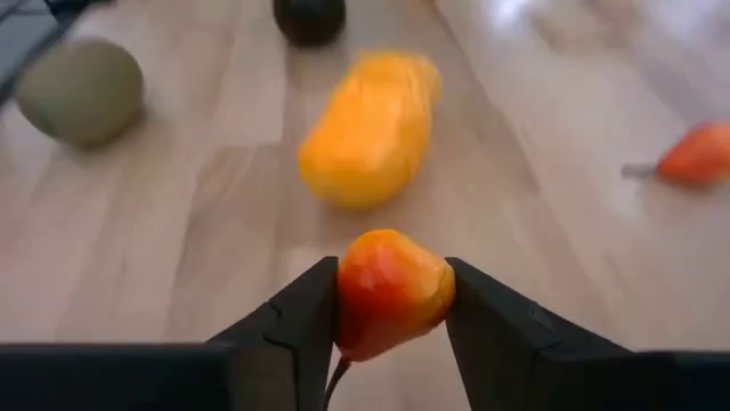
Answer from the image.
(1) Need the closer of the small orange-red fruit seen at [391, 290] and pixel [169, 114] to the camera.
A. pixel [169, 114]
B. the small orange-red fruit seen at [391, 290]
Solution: B
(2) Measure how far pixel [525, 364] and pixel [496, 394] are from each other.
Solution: 1.5 cm
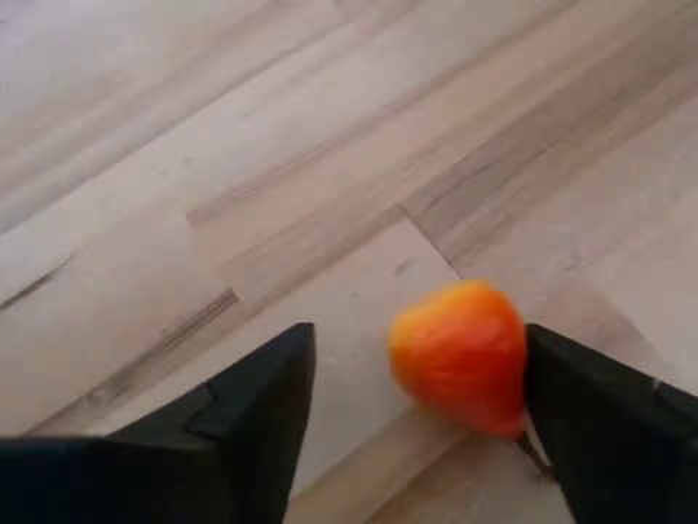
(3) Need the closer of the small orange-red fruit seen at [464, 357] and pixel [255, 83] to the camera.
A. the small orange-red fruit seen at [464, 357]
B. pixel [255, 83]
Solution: A
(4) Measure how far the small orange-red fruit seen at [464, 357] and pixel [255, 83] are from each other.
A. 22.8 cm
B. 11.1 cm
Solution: B
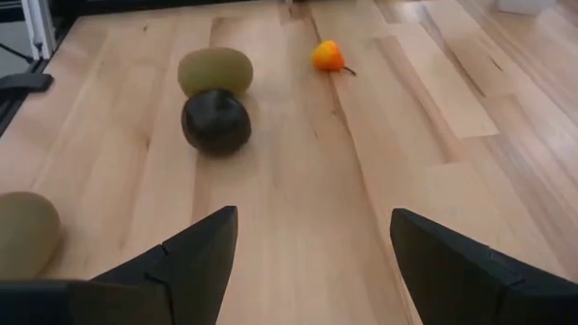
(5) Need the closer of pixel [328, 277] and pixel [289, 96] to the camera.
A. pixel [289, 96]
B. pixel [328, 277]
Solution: B
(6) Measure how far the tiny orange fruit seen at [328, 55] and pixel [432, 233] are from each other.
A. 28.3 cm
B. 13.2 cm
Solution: A
